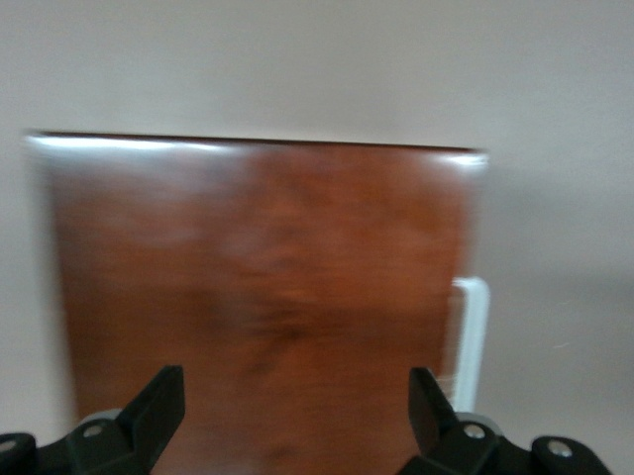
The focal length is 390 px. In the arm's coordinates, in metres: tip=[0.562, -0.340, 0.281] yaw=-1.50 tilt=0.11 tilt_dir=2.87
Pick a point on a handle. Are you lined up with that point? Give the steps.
Handle: pixel (473, 337)
Going straight down, the gripper lands at: (307, 319)
Error right in the picture ≈ 0.181 m
Error up in the picture ≈ -0.113 m
Picture right, in the arm's axes = (cos(yaw), sin(yaw)) = (cos(-1.50), sin(-1.50)) = (0.071, -0.997)
Picture up, in the arm's axes = (-sin(yaw), cos(yaw)) = (0.997, 0.071)
Move = error right · picture right + error up · picture up = 0.181 · (0.071, -0.997) + (-0.113) · (0.997, 0.071) = (-0.100, -0.188) m
Goal = tip + move = (0.562, -0.340) + (-0.100, -0.188) = (0.462, -0.528) m
Length of the move = √((-0.100)² + (-0.188)²) = 0.213 m
Lined up (within 0.02 m)? 0.213 ≥ 0.02, so no
